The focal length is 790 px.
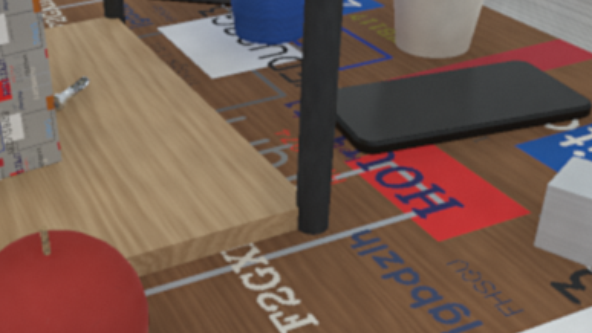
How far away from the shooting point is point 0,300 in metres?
0.245

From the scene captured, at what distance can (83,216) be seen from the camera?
358 millimetres

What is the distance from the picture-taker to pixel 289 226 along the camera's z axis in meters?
0.375

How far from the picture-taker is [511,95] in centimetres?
48.6

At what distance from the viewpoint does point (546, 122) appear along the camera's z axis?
471 millimetres

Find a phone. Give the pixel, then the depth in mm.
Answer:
(453,106), 473 mm

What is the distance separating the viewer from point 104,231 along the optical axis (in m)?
0.349

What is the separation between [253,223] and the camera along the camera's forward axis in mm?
363
